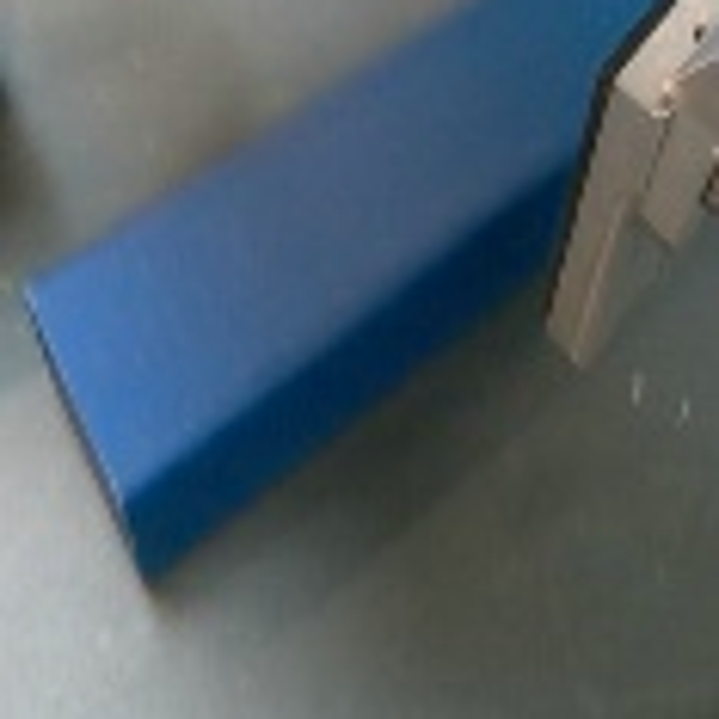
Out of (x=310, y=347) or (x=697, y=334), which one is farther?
(x=697, y=334)

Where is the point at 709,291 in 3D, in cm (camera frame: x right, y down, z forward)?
(5.9, -0.9, 16.5)

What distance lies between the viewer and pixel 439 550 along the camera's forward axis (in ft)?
0.48

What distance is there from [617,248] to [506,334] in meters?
0.04

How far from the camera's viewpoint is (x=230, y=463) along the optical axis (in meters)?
0.14

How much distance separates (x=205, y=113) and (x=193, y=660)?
0.254ft

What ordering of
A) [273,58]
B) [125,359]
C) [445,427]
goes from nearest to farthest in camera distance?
[125,359]
[445,427]
[273,58]

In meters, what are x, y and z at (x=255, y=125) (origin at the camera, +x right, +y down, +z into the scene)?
(-0.020, -0.033, 0.176)

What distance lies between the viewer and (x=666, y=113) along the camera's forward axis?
0.11 m

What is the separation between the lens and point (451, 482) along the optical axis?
0.15 metres

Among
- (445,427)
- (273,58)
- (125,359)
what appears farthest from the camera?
(273,58)

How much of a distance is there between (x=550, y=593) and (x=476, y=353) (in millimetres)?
31

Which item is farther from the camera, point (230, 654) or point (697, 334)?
point (697, 334)

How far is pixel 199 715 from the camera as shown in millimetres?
135

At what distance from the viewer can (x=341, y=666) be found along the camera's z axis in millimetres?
138

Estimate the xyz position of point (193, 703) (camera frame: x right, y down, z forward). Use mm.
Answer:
(-23, 35, 135)

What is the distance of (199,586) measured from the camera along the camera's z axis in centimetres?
14.2

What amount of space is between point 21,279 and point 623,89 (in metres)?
0.10

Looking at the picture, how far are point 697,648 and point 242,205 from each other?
0.08 metres

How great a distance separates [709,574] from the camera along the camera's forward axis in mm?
145

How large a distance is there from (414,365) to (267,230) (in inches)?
1.15

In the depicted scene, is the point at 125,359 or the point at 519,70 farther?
the point at 519,70

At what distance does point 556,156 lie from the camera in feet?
0.49
